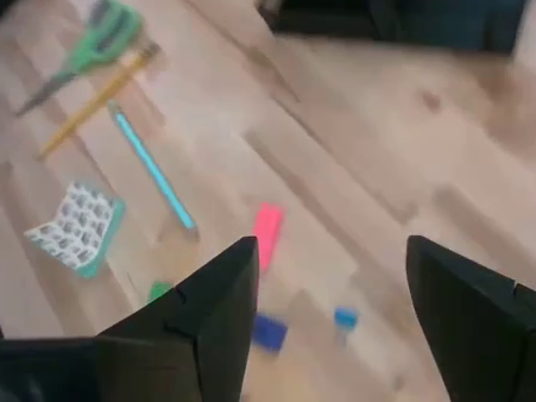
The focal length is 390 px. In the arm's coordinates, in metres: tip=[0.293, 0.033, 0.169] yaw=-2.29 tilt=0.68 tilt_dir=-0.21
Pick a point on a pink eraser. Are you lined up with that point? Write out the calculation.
Pink eraser: pixel (268, 231)
Where the gripper would land if lowered vertically: (415, 263)
Gap right in the picture ≈ -0.114 m
Gap up in the picture ≈ 0.025 m
Picture right, in the arm's axes = (cos(yaw), sin(yaw)) = (cos(-2.29), sin(-2.29)) = (-0.659, -0.752)
Picture up, in the arm's axes = (-sin(yaw), cos(yaw)) = (0.752, -0.659)
Move = gap right × picture right + gap up × picture up = -0.114 × (-0.659, -0.752) + 0.025 × (0.752, -0.659) = (0.094, 0.069) m
Target = tip + move = (0.293, 0.033) + (0.094, 0.069) = (0.387, 0.102) m
Distance to move = √(0.094² + 0.069²) = 0.117 m
Lined up (within 0.02 m)? 0.117 ≥ 0.02, so no
